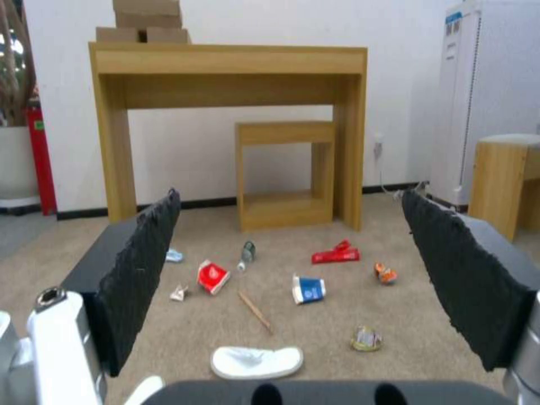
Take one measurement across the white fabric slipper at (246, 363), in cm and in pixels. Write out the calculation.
Physical size ≈ 25.4 cm
Edges: (210, 363), (302, 363)
Apparent size = 302 − 210 = 92 px
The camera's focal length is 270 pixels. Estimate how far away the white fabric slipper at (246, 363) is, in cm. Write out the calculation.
Distance = focal length × physical size / apparent size = 270 × 25.4 / 92 = 74.5 cm
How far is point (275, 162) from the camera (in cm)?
206.1
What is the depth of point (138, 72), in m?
1.250
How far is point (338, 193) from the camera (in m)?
1.752
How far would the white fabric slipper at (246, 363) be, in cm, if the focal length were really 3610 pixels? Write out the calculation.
Distance = focal length × physical size / apparent size = 3610 × 25.4 / 92 = 996.7 cm
